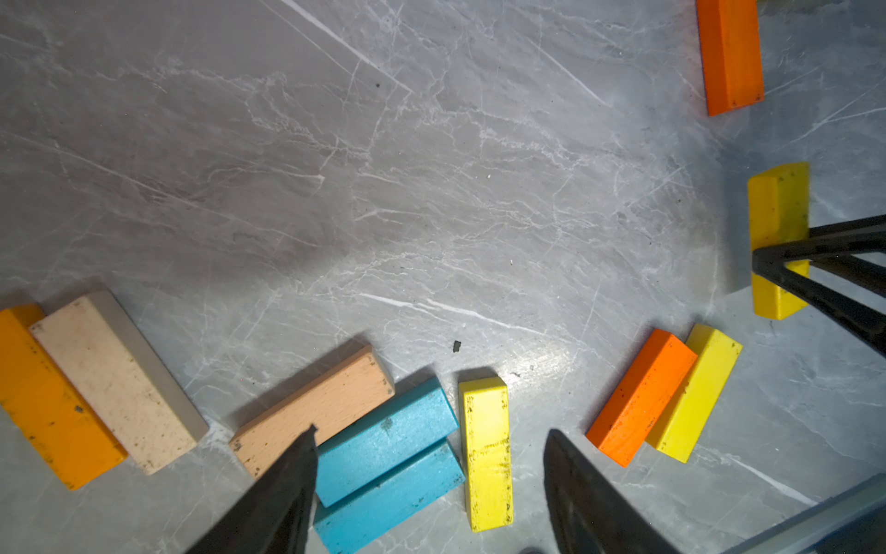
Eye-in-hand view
gap fingertips the pale tan block at pixel x=99, y=351 - 175 mm
offset from gripper axis to the paired yellow block at pixel x=780, y=187 - 207 mm to the right, 47 mm up
TCP to the paired yellow block at pixel x=780, y=187 along tool axis - 123 mm
gripper lateral delta to the paired orange block at pixel x=666, y=358 - 160 mm to the right
the paired orange block at pixel x=666, y=358 approach depth from the jaw tips - 102 mm
